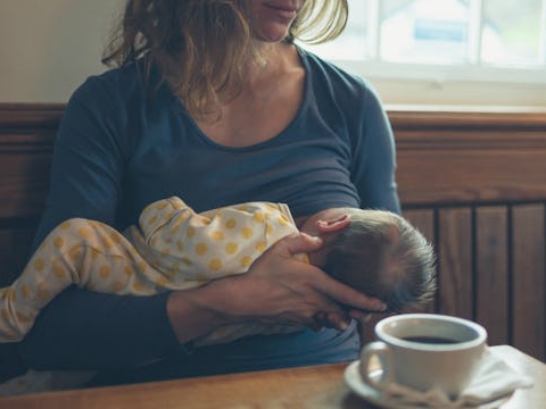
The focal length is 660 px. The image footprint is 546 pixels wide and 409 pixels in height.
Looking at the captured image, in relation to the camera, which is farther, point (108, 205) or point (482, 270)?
point (482, 270)

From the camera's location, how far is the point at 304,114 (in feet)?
3.89

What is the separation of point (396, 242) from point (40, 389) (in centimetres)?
61

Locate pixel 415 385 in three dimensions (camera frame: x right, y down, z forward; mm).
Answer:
(138, 175, 643)

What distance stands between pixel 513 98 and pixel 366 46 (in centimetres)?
45

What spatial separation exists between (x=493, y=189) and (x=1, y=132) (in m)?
1.10

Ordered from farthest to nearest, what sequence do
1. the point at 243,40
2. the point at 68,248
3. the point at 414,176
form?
the point at 414,176 → the point at 243,40 → the point at 68,248

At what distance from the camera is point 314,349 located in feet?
3.43

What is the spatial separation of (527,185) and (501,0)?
2.00ft

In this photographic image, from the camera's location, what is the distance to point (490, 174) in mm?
1582

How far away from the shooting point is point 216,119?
1.17 meters

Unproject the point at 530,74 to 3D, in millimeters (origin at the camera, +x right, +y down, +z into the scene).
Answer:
(734, -371, 1911)

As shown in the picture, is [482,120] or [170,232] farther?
[482,120]

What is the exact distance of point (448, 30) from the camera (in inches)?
74.2

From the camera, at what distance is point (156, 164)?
110cm

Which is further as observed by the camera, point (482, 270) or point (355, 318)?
point (482, 270)

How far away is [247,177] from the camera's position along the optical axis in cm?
111

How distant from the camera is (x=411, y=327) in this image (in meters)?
0.70

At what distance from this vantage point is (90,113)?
1107 millimetres

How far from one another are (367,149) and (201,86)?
1.08 ft

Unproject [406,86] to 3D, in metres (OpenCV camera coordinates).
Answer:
(0.36, -0.31, 1.78)

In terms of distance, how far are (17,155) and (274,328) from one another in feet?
1.95

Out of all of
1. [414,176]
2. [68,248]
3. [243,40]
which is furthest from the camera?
[414,176]
